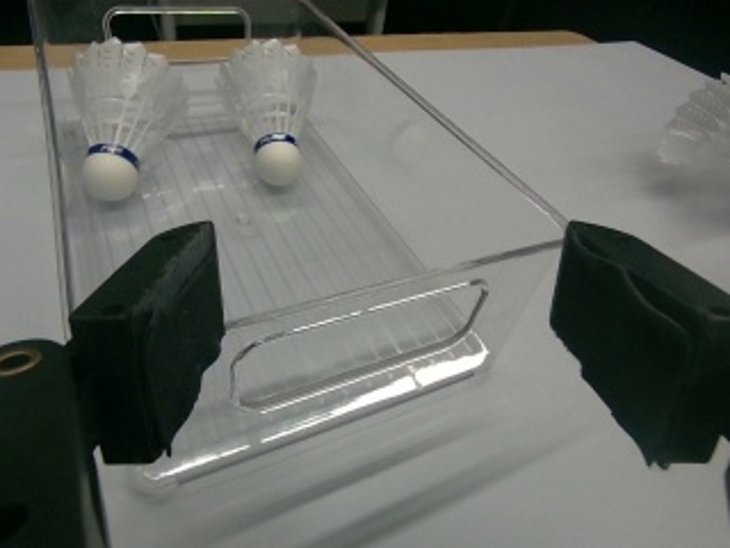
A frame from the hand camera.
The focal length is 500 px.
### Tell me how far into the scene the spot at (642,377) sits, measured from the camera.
81 millimeters

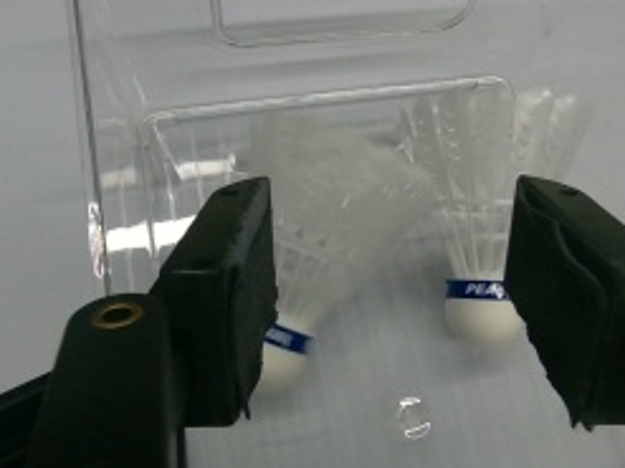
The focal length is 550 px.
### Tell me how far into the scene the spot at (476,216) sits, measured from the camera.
168 millimeters

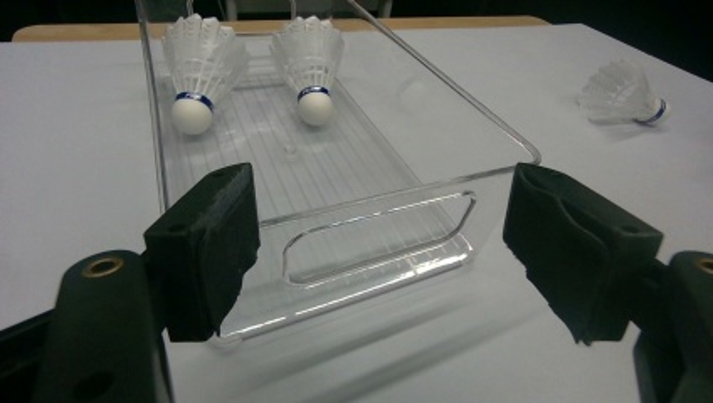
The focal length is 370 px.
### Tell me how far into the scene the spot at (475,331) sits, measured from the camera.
183 millimeters

